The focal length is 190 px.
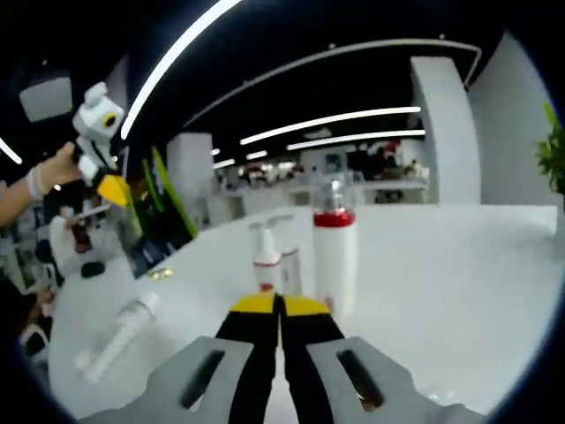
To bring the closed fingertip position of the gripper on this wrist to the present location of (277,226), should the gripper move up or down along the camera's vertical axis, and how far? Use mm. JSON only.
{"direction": "up", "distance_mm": 39}

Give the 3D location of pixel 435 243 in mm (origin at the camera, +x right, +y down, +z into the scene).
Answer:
(363, 75, 323)

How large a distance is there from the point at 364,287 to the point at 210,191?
4.498 m

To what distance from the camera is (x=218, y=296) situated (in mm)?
272

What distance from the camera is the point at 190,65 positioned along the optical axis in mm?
2002

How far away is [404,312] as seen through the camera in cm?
17.1

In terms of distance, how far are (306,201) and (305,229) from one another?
2.625m

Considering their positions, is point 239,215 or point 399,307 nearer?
point 399,307

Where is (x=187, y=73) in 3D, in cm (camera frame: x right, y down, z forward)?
(-151.0, -224.3, 217.5)

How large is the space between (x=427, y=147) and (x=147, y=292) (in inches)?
124.97

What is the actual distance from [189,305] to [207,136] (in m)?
5.144

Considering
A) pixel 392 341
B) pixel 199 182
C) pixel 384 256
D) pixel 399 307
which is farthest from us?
pixel 199 182

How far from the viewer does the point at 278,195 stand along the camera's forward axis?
2.861 m

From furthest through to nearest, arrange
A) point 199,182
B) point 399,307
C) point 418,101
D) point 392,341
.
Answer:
point 199,182 → point 418,101 → point 399,307 → point 392,341

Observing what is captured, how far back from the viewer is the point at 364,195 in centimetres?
218.3

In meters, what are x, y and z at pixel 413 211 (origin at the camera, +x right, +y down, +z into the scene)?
(0.544, 0.001, 0.628)

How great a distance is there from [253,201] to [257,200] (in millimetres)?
79

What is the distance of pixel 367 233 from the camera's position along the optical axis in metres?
0.481

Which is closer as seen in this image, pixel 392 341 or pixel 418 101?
pixel 392 341

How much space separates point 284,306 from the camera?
9.1 centimetres

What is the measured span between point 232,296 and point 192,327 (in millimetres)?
88

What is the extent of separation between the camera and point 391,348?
126 mm

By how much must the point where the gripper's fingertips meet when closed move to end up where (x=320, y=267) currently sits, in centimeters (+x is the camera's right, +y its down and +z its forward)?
(2.8, 0.0, 5.1)

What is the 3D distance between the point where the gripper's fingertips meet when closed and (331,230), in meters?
0.063

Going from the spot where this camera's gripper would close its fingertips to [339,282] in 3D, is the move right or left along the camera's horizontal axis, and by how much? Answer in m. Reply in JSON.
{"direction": "right", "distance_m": 0.047}

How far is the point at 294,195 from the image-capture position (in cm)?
297.7
